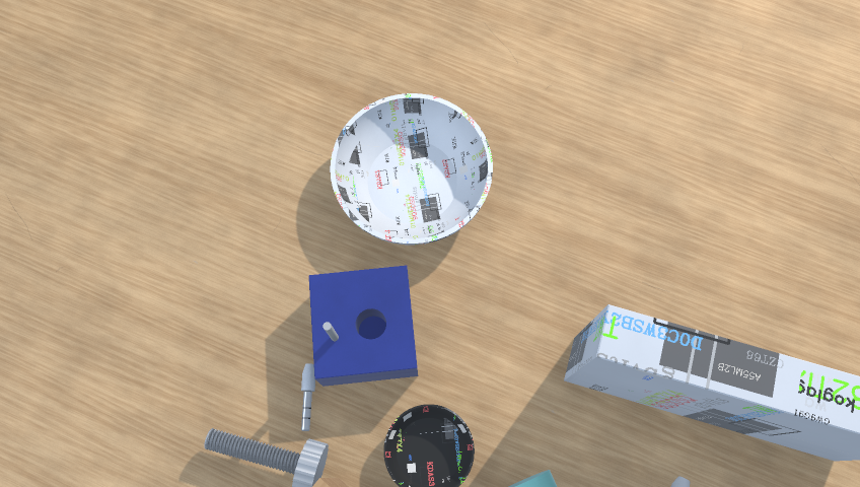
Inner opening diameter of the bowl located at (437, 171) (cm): 12.2
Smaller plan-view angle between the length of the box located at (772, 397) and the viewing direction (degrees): 73
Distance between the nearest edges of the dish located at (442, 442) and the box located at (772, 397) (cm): 8.4
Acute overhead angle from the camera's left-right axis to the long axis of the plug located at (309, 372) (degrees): 89
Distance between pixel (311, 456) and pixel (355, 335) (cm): 9.0
